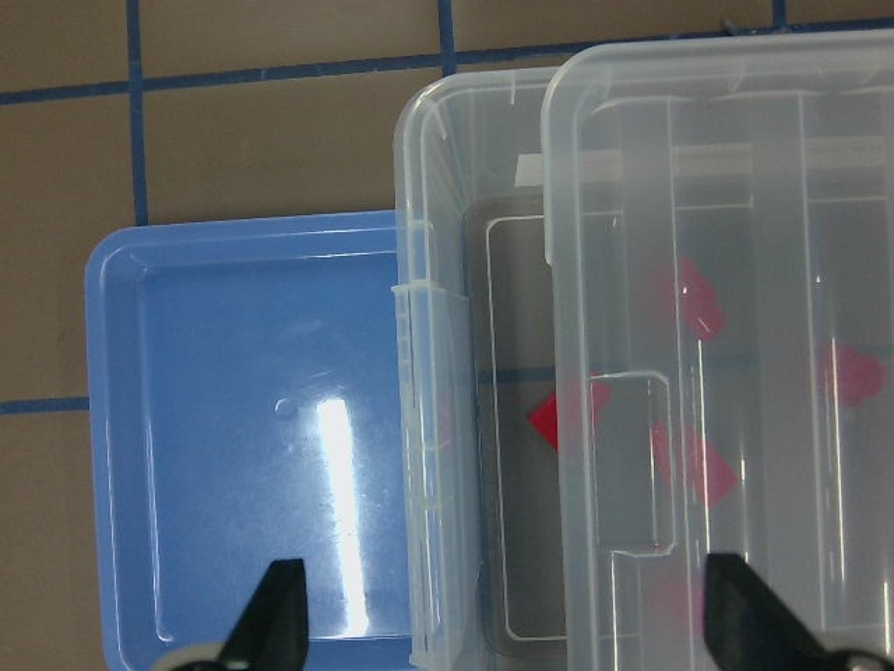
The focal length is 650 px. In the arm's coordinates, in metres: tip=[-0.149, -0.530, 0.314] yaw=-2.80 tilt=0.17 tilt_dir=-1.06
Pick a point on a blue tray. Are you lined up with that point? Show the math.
Blue tray: pixel (243, 352)
Spot straight below the gripper: (485, 440)
Offset right in the picture: about -0.179 m
Offset up in the picture: about 0.068 m
Picture right, in the arm's axes = (cos(yaw), sin(yaw)) = (cos(-2.80), sin(-2.80)) = (-0.942, -0.335)
Picture up, in the arm's axes = (-sin(yaw), cos(yaw)) = (0.335, -0.942)
Move = offset right * picture right + offset up * picture up = -0.179 * (-0.942, -0.335) + 0.068 * (0.335, -0.942) = (0.191, -0.004) m
Target = tip + move = (-0.149, -0.530) + (0.191, -0.004) = (0.042, -0.534) m
Length of the move = sqrt(0.191^2 + (-0.004)^2) = 0.191 m
Lined up (within 0.02 m)? 0.191 >= 0.02, so no
